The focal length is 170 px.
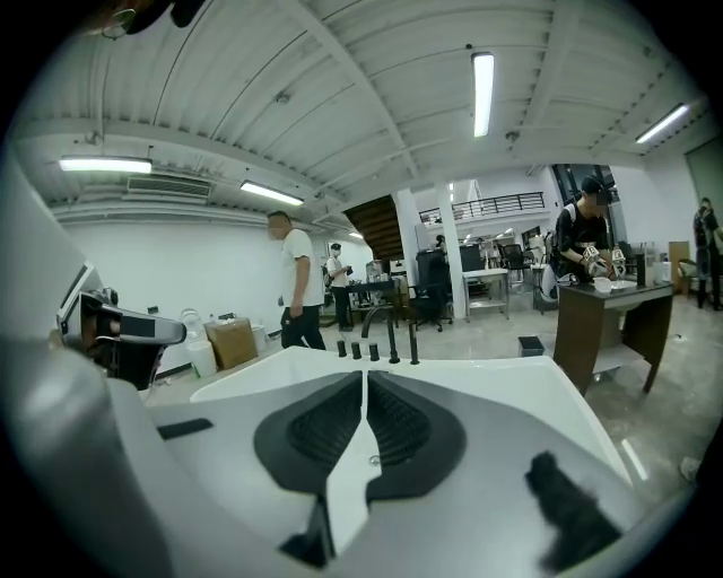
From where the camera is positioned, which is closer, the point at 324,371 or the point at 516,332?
the point at 324,371

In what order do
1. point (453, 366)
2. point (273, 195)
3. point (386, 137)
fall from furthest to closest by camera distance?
point (273, 195)
point (386, 137)
point (453, 366)

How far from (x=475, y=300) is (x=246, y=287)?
14.766 ft

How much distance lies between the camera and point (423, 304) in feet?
8.900

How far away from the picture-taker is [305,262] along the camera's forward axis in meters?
1.214

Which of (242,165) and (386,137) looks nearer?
(242,165)

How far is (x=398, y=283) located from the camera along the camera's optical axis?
11.074 feet

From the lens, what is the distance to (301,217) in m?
4.322

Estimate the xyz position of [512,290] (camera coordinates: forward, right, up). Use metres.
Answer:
(3.565, 3.740, -0.040)

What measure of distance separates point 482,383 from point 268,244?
4.388 meters

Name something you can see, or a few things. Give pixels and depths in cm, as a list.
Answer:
- rod (412,342): 72.4 cm

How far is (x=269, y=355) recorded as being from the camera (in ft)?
8.345

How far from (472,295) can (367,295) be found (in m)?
2.472

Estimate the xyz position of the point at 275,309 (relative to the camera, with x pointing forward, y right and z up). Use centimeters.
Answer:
(367.6, -208.6, -48.2)

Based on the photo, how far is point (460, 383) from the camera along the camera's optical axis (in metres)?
0.636

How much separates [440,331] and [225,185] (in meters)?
4.220

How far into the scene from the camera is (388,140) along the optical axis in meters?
2.043

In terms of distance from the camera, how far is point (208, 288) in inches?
96.98
